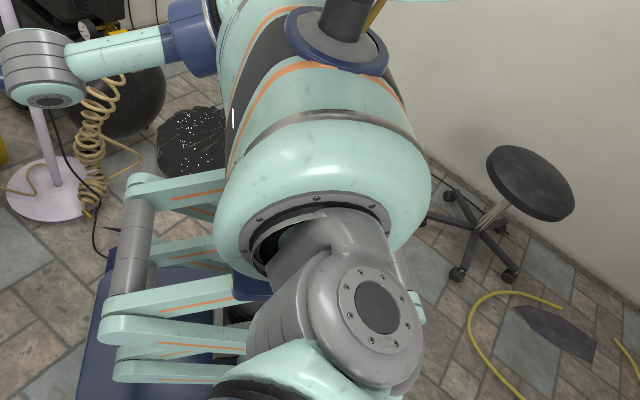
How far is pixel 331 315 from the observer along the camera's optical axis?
22.2 cm

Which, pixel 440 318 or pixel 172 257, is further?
pixel 440 318

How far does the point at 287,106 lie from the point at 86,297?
3.221 feet

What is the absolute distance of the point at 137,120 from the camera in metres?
1.18

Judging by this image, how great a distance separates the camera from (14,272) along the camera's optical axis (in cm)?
97.6

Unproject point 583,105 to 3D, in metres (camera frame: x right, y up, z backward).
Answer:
(0.968, 0.347, -1.396)

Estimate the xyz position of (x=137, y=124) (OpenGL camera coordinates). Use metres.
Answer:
(-0.572, 0.237, -1.192)

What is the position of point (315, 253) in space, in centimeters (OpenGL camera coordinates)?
(-0.3, -3.9, -27.7)

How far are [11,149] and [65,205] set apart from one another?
29.4 centimetres

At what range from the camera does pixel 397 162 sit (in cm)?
28.0

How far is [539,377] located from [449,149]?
0.98 meters

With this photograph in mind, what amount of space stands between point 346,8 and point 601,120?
1489mm

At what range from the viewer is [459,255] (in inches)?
60.10

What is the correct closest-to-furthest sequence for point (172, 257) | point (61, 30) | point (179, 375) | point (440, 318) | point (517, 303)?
1. point (179, 375)
2. point (172, 257)
3. point (61, 30)
4. point (440, 318)
5. point (517, 303)

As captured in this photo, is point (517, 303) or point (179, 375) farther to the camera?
point (517, 303)

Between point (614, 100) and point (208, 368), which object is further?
point (614, 100)

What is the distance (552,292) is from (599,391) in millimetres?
373

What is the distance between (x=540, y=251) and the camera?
1705mm

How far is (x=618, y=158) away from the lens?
4.658 ft

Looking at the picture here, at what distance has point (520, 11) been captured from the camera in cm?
135.8

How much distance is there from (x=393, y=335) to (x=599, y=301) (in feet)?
6.04

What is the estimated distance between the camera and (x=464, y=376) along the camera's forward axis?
120.4 cm

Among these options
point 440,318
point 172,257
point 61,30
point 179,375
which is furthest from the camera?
point 440,318
